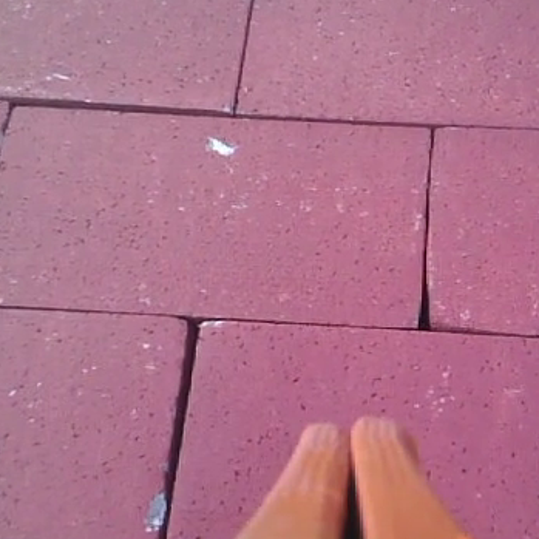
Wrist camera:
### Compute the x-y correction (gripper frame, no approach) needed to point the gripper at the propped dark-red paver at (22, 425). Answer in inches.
Shift 6.3 in to the left and 5.0 in down.

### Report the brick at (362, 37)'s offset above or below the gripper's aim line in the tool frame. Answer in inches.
In the gripper's own frame, the vertical correction needed to align with the brick at (362, 37) is 1.8 in up.

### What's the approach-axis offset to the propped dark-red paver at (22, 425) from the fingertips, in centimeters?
22.5 cm in the pointing direction.

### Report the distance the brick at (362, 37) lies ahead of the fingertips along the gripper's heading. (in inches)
Still 14.4 in.

